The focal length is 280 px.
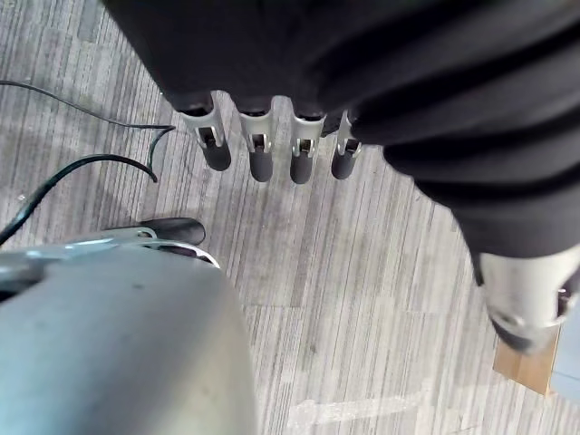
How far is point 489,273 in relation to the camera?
110mm

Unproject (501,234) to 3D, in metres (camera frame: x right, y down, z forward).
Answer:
(0.066, 0.000, 0.091)

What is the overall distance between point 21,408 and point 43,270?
98mm

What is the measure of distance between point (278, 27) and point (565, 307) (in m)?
0.137

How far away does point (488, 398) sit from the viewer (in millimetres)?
1160

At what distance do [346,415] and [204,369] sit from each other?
2.945 feet

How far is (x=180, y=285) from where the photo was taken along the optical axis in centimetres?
18.3

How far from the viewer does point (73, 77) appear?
0.526 metres

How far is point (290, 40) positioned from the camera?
0.064m

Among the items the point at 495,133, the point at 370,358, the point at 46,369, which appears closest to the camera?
the point at 495,133

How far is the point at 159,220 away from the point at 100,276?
1.563ft

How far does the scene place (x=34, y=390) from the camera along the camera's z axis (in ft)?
0.292

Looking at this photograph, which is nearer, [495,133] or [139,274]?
[495,133]

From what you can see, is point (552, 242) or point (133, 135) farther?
point (133, 135)

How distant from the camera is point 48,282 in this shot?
0.467ft

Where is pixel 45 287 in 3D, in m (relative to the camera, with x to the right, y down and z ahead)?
(-0.121, 0.026, 0.137)

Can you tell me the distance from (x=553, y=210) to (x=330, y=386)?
0.880 metres

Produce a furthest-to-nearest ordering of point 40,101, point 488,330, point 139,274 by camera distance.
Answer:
point 488,330
point 40,101
point 139,274

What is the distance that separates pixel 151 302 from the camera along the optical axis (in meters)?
0.152

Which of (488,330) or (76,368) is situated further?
(488,330)

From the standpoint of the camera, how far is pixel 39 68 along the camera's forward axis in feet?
1.654

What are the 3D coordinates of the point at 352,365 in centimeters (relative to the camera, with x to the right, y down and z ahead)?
(16.8, 40.0, 85.4)

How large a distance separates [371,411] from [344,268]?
488 millimetres
